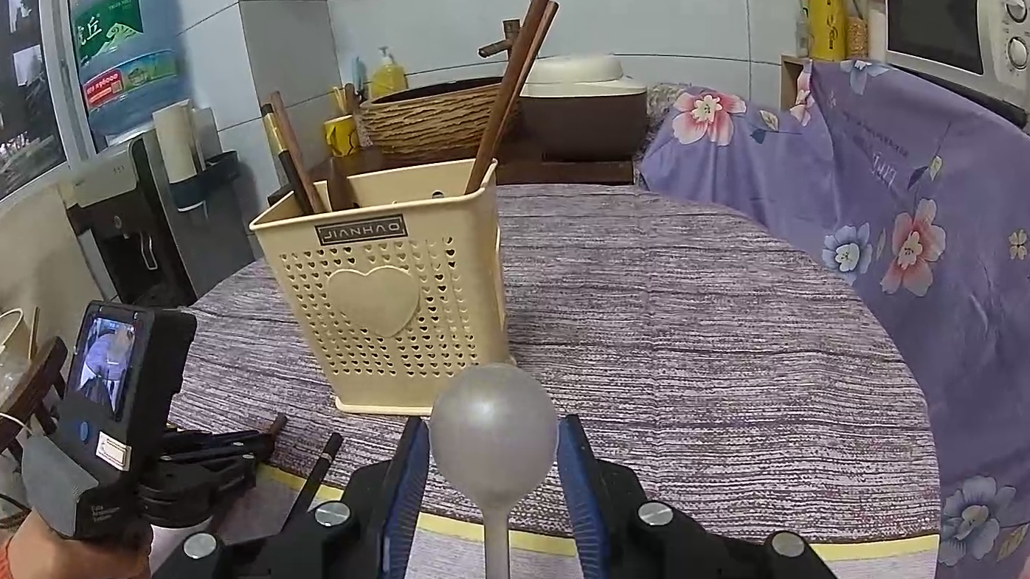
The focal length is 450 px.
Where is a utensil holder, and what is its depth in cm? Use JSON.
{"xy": [382, 287], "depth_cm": 25.3}
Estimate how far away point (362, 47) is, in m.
1.146
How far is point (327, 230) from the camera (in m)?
0.235
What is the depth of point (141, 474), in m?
0.151
